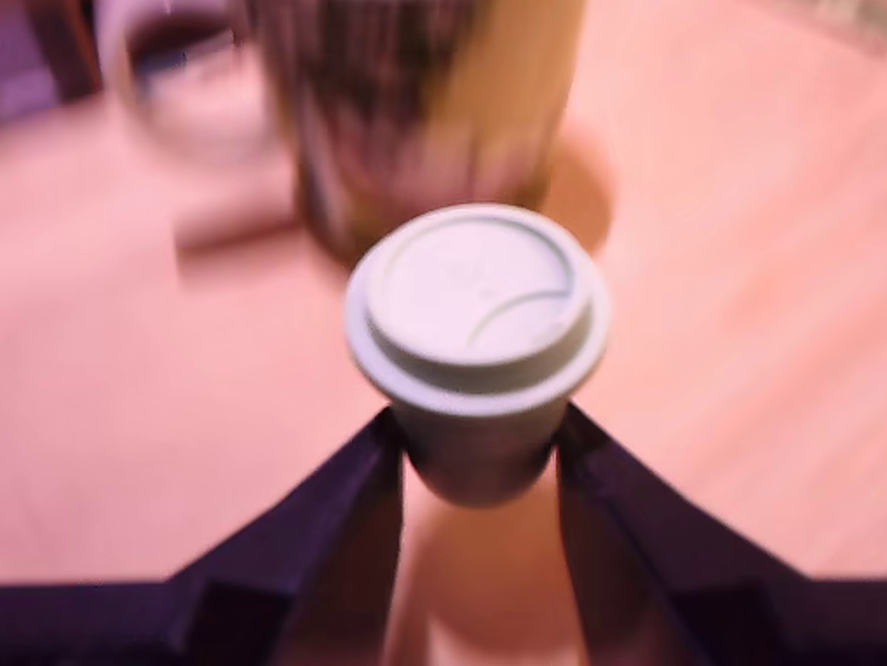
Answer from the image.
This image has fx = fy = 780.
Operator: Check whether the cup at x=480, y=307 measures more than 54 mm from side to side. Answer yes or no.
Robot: No
